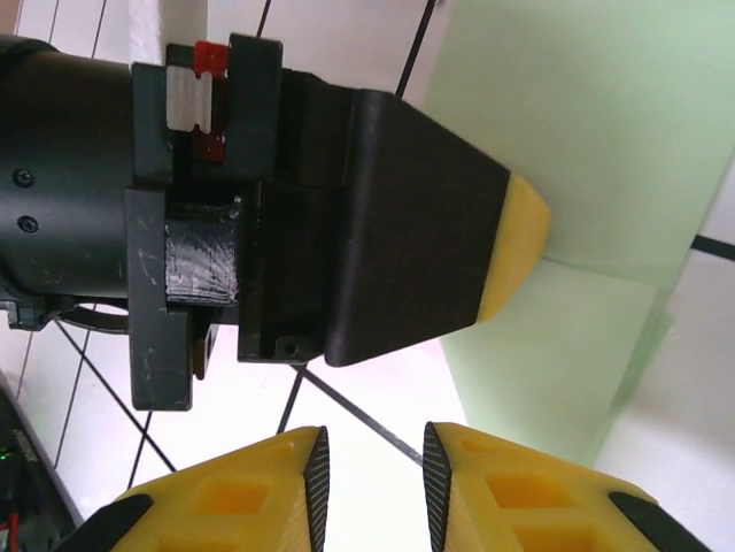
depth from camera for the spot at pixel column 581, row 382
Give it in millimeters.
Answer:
Approximately 134 mm.
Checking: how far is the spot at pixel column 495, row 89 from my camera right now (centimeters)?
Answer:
Roughly 15.4 cm.
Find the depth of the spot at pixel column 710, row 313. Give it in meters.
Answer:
It's about 0.116 m away.
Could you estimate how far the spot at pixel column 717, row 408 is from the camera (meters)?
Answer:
Looks like 0.115 m.
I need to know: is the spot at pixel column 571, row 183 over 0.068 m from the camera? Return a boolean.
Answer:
true
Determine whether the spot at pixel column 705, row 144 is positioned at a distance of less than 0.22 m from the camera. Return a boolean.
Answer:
true
